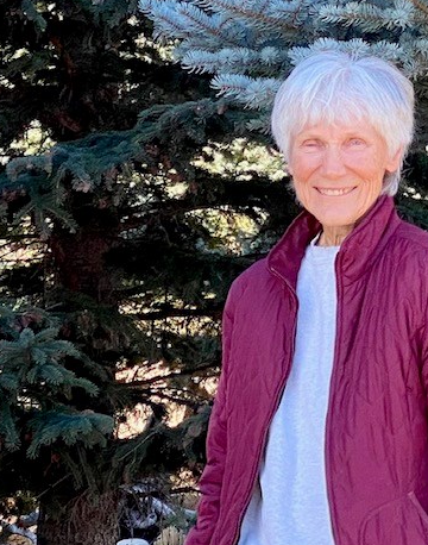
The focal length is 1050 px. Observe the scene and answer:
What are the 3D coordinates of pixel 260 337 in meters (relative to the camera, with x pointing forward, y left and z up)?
(2.14, -0.10, -0.13)

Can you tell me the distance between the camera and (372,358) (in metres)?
1.94

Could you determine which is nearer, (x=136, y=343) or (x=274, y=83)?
(x=274, y=83)

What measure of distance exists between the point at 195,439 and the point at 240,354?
117 inches

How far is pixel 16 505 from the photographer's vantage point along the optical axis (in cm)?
549

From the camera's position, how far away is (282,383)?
2.06m

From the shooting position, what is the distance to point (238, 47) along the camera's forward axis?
3007 millimetres

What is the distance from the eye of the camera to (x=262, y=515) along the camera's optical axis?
2069 mm

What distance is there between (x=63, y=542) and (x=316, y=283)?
4.10 metres

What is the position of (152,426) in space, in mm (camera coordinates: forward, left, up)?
(5395, 312, -785)

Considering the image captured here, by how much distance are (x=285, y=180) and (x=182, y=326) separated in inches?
44.0

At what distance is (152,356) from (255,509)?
3.73 m

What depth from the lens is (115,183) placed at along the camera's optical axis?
4891 millimetres

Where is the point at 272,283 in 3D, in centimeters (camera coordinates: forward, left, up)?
(220, -12, -2)

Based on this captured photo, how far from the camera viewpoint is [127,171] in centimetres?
464

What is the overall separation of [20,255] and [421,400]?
474 cm

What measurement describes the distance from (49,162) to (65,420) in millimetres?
1124

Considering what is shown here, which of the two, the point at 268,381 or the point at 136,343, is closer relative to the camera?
the point at 268,381

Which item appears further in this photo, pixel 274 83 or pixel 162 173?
pixel 162 173

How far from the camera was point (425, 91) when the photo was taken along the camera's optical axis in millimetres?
3019

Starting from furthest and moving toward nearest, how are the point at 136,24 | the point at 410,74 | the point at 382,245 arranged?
the point at 136,24 → the point at 410,74 → the point at 382,245

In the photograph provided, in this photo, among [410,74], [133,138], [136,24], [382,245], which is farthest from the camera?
[136,24]

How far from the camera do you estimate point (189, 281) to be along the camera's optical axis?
227 inches
